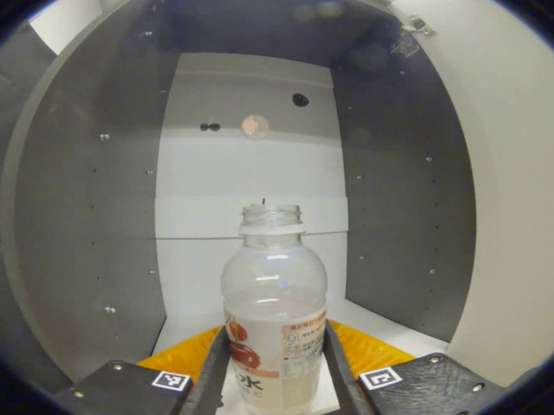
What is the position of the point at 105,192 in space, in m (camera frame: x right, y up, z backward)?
(-0.163, 0.015, -0.172)

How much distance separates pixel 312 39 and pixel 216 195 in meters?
0.451

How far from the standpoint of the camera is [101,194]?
0.163 meters

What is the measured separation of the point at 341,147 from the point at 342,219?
185mm

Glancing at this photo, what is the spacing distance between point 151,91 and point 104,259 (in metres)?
0.283

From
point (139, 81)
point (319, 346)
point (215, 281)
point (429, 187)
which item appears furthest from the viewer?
point (215, 281)

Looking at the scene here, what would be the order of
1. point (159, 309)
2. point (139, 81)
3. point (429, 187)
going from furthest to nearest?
point (159, 309)
point (429, 187)
point (139, 81)

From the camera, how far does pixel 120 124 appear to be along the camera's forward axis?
0.188m

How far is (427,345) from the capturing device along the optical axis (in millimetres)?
203

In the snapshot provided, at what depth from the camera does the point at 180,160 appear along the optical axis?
15.24 inches

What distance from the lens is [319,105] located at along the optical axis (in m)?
0.491

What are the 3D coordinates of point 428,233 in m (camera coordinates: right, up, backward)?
(0.206, -0.041, -0.260)

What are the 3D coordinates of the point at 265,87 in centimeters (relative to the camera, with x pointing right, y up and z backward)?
(-2.4, 31.2, -45.7)

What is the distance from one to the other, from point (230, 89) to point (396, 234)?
0.461 meters

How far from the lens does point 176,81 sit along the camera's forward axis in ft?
1.296

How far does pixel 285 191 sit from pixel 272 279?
0.336 m

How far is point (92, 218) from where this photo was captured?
0.479 feet

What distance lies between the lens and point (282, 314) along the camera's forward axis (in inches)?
4.24

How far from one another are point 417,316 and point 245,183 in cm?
39.3

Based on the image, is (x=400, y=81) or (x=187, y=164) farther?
(x=187, y=164)

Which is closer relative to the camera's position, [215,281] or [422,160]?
[422,160]

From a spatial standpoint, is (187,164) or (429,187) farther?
(187,164)

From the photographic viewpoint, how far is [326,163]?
476 mm
